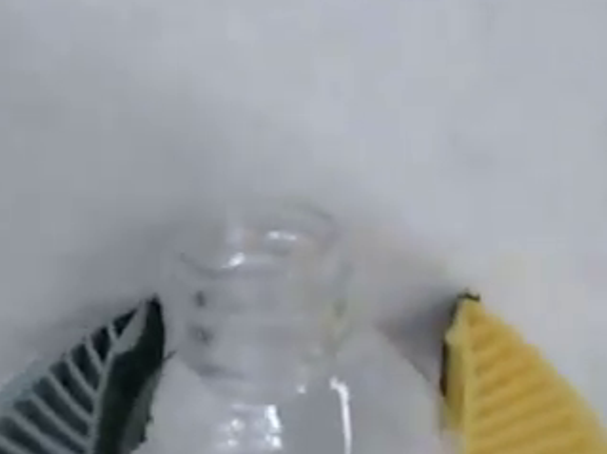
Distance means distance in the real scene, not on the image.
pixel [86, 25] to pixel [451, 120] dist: 4.9 cm.
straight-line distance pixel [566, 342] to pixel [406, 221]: 3.2 cm.
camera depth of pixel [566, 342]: 13.2 cm.
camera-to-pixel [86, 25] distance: 10.7 cm.
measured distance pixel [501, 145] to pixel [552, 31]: 1.6 cm.
